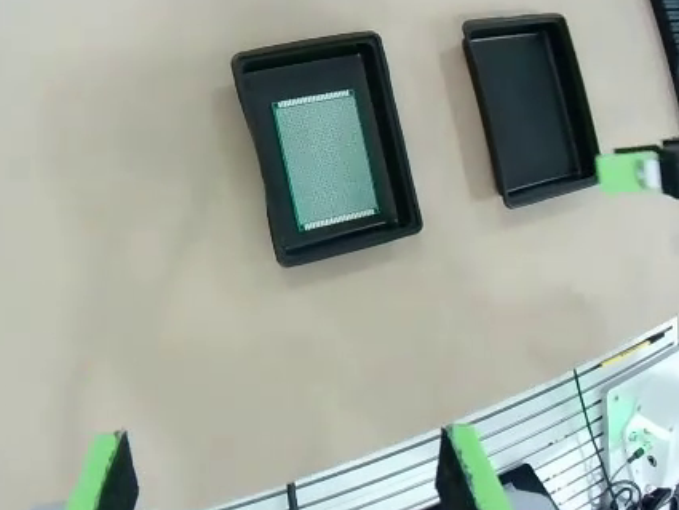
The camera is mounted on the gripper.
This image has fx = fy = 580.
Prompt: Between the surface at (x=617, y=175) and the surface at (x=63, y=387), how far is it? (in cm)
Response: ~47.1 cm.

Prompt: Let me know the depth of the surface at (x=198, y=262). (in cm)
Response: ~49.7 cm.

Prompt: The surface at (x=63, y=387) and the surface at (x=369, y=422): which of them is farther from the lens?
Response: The surface at (x=369, y=422).

